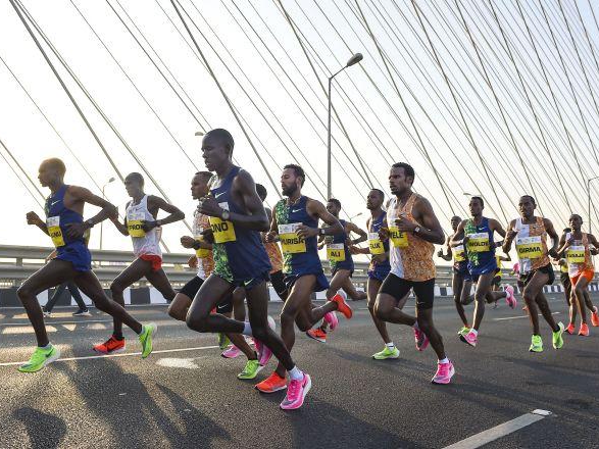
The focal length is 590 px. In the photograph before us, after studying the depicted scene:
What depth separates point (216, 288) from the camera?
4.25 meters

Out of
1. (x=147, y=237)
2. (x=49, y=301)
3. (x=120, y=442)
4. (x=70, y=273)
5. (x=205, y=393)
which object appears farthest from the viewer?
(x=49, y=301)

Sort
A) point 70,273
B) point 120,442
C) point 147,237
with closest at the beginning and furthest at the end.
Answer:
point 120,442, point 70,273, point 147,237

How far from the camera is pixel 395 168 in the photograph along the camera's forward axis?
5.37m

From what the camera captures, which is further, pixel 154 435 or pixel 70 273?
pixel 70 273

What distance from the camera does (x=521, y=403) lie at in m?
4.26

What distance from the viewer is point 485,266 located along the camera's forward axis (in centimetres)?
808

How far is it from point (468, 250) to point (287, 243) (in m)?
3.67

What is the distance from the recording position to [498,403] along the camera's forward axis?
425cm

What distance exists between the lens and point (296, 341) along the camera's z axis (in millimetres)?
7649

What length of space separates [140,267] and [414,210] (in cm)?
296

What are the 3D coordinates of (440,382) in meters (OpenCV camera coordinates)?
(1.19, 1.33, 4.93)

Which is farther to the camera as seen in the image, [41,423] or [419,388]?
[419,388]

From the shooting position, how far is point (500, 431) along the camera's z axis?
3.49 metres

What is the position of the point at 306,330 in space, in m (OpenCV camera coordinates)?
(0.08, 1.16, 6.44)

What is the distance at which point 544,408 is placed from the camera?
412cm

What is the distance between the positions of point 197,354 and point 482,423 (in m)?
3.45

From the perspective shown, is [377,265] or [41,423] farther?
[377,265]

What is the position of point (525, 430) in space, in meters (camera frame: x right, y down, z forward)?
(1.37, 1.25, 3.53)

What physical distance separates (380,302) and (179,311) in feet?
6.12

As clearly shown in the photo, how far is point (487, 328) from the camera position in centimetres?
1007

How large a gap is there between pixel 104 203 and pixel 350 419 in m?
3.10

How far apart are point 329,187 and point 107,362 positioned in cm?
1478
